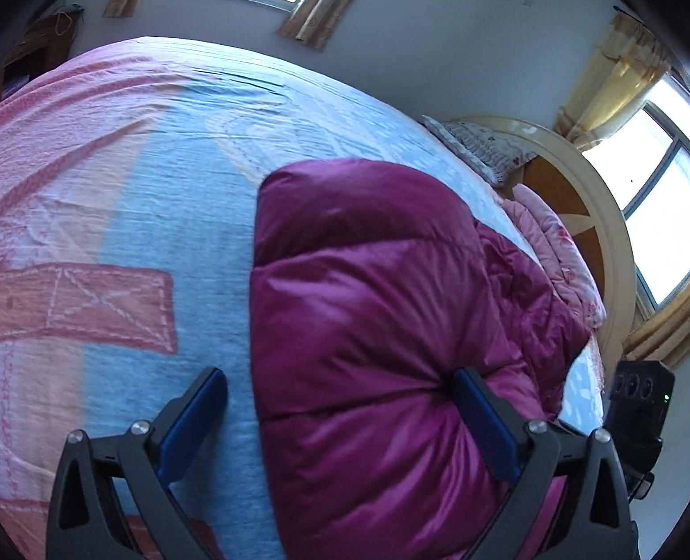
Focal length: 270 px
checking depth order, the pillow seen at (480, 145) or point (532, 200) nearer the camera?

point (532, 200)

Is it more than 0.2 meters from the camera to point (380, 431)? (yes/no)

No.

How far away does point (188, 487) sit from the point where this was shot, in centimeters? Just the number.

6.8

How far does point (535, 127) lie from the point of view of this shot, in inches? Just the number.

43.6

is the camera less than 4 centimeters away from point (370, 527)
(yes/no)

No.

